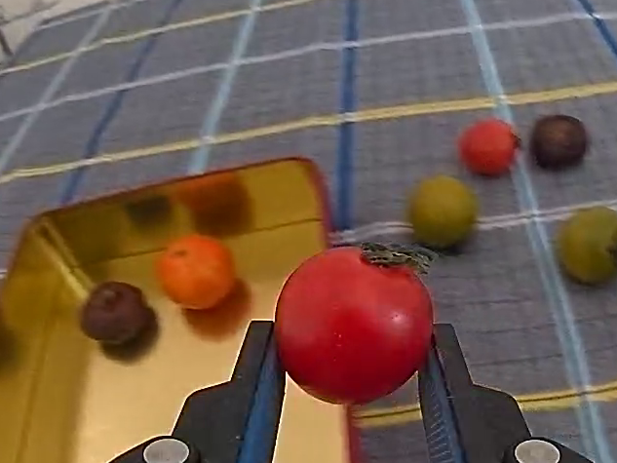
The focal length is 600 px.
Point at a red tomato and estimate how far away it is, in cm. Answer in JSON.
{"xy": [353, 322], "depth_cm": 10.6}
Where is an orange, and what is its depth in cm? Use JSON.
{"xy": [196, 269], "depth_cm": 29.1}
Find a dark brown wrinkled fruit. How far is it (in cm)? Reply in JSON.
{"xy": [114, 313], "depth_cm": 29.0}
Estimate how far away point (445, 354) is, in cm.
10.7
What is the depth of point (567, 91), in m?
0.393
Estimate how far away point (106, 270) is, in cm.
34.0
